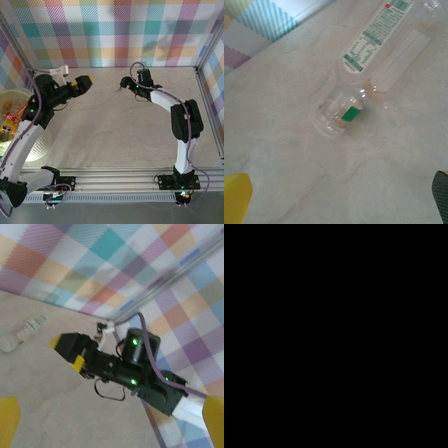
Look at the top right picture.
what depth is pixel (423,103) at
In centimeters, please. 18.2
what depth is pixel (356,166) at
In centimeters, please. 21.5
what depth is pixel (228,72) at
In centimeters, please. 51.7
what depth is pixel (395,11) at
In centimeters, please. 15.5
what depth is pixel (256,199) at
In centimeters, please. 32.1
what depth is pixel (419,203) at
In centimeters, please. 16.7
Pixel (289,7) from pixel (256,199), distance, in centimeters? 33.8
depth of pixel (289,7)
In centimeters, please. 31.6
